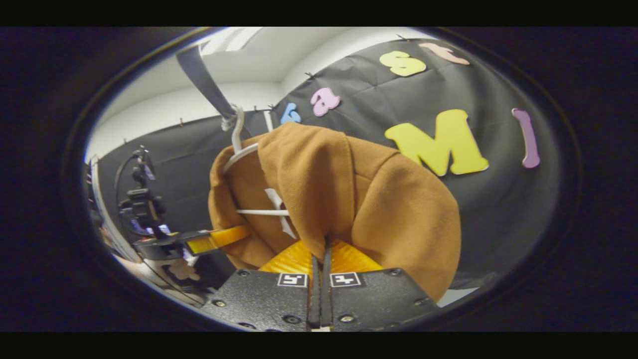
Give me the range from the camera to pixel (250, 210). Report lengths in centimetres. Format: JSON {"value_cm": 19.6}
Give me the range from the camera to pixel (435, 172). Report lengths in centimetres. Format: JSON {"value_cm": 44.1}
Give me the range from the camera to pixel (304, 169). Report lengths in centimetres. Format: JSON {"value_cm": 9.8}
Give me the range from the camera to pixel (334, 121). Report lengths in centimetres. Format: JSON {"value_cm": 69.8}
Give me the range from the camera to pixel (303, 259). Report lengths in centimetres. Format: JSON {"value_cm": 9.8}
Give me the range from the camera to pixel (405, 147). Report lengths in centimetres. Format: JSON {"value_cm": 50.0}
